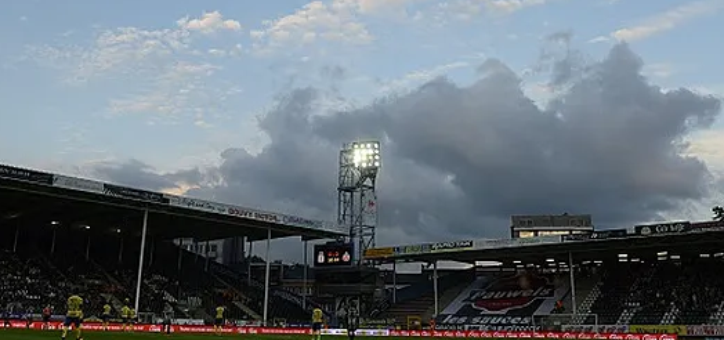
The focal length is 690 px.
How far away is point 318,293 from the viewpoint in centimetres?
6946

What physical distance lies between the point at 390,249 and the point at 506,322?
1246 centimetres

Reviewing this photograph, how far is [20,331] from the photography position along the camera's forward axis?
112 feet

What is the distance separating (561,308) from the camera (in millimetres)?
63790

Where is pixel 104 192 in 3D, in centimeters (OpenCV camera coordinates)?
(-1866, 166, 4911)

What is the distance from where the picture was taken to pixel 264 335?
4286 centimetres

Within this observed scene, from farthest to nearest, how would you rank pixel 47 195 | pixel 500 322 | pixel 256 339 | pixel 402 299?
pixel 402 299 → pixel 500 322 → pixel 47 195 → pixel 256 339

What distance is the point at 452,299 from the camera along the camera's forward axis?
7219 centimetres

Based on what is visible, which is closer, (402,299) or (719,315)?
(719,315)

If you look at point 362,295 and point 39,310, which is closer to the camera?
point 39,310

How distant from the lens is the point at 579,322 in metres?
60.0

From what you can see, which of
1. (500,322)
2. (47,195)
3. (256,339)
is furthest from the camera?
(500,322)

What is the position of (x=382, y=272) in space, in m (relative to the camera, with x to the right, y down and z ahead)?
(2.04, 10.59, 71.13)

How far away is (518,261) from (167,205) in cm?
3714

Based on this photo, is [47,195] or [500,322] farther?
[500,322]

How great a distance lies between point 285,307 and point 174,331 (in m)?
25.7

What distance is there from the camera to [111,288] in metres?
60.9

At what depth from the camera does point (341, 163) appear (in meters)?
77.5

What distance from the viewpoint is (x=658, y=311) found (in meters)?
57.7

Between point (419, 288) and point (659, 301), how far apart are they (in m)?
25.3

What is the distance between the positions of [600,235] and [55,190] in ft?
137

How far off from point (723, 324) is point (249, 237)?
43220mm

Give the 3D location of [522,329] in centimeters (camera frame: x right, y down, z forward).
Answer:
(1353, 1345, 5888)
